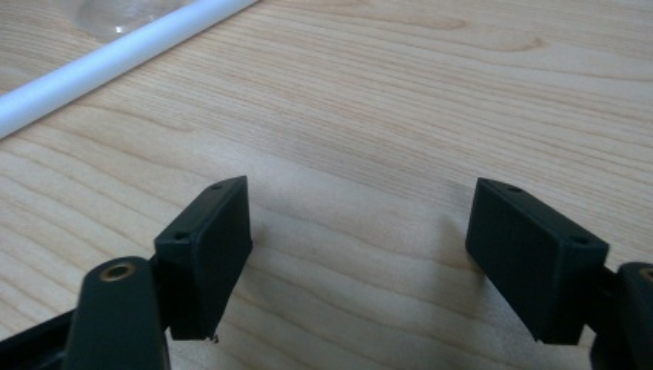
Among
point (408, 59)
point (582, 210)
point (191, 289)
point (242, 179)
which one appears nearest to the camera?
point (191, 289)

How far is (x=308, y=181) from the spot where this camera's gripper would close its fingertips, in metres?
0.017

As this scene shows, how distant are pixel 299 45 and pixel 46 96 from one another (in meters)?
0.100

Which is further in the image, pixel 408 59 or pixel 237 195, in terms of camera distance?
pixel 408 59

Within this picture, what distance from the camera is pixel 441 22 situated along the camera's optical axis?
0.498 ft

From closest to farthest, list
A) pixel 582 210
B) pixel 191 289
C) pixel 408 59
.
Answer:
pixel 191 289 → pixel 582 210 → pixel 408 59

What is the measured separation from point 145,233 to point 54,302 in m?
0.031

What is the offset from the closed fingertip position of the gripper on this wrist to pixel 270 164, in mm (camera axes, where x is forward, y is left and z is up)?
(7, 28, 14)

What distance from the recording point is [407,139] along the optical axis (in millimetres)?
123

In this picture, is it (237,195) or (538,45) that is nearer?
(237,195)

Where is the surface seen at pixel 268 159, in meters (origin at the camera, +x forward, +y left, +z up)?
(0.120, 0.020, 0.009)

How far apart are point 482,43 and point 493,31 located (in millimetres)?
10

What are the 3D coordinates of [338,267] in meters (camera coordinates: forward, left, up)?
(0.102, -0.004, -0.025)

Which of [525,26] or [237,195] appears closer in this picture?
[237,195]

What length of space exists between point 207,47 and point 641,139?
17.5 cm

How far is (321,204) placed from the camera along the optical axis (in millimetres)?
112

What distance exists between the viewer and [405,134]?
0.124 meters

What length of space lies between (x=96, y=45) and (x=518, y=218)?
0.177 metres

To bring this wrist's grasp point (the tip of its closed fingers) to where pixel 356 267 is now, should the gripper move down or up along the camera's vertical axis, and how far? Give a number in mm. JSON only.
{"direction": "down", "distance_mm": 19}

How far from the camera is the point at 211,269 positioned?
0.068 meters

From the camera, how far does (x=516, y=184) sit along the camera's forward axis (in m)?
0.115

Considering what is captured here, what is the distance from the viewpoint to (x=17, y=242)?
0.107m

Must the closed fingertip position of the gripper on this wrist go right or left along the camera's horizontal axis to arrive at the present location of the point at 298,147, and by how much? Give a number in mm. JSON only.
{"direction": "left", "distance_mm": 19}

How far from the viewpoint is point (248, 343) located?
93 millimetres

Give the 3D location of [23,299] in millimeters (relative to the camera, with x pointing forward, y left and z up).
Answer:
(99, 90, -34)

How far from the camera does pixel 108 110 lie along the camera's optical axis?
131 millimetres

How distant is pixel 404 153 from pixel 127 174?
99mm
